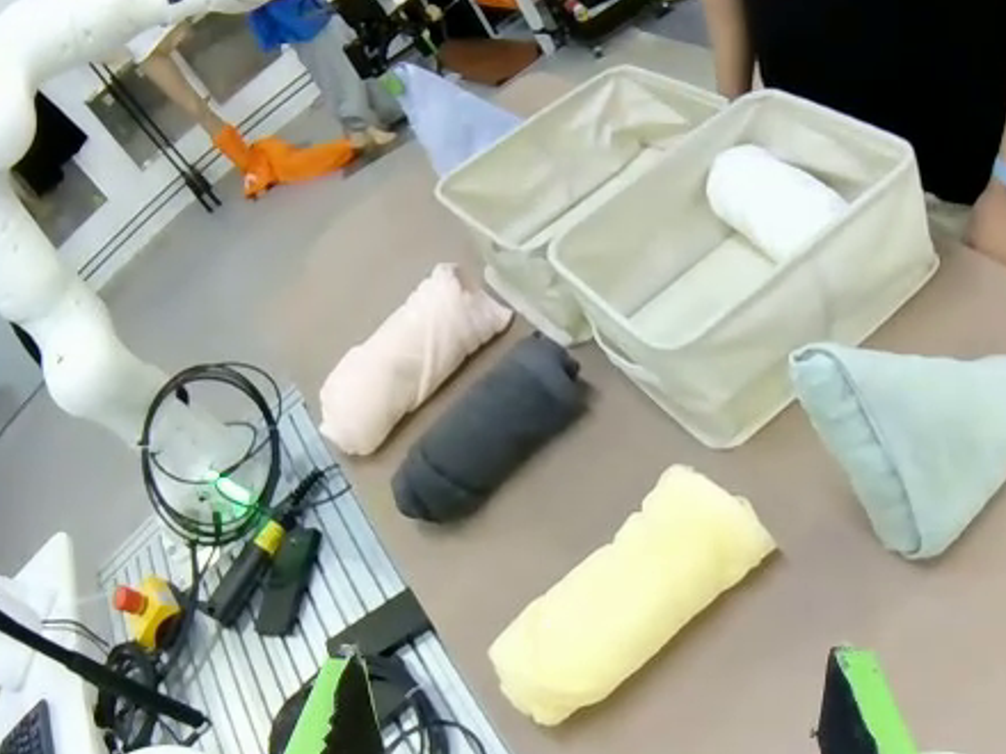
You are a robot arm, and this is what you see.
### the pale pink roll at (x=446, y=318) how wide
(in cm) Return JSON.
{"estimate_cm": 8.8}

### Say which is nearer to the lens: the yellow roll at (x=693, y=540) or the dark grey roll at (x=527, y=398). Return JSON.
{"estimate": "yellow roll"}

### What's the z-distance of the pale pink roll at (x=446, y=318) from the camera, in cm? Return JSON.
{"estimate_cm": 85.9}

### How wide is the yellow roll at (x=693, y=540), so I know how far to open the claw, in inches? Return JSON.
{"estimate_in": 3.4}

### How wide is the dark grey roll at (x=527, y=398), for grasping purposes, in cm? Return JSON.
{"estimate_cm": 8.2}

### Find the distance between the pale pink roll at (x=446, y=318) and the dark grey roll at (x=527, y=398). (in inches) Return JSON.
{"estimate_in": 6.7}

